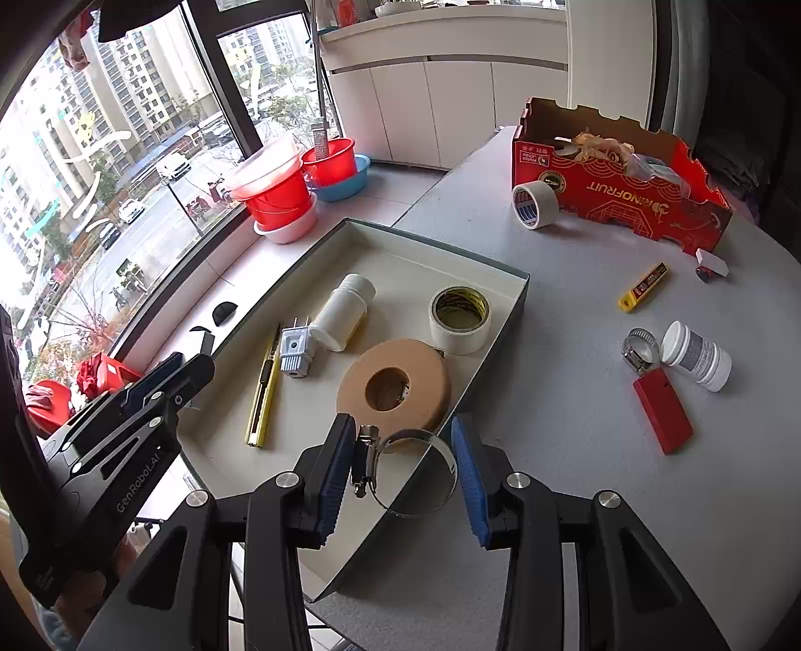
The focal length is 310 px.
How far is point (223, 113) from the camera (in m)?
0.95
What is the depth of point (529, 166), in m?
0.29
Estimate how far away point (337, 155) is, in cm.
121.9
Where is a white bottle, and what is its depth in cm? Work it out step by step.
Pixel: (349, 301)
Edge pixels: (326, 301), (360, 321)
Size in the image = sqrt((360 - 326)**2 + (321 - 301)**2) = 39 px
True size ~ 3.2 cm
Distance from the camera = focal length * true size / size in the image = 310 * 3.2 / 39 = 25.4 cm
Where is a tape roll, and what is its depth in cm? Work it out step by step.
Pixel: (460, 313)
Edge pixels: (459, 286), (459, 354)
Size in the image = 354 - 286 = 68 px
True size ~ 5.4 cm
Distance from the camera = focal length * true size / size in the image = 310 * 5.4 / 68 = 24.6 cm
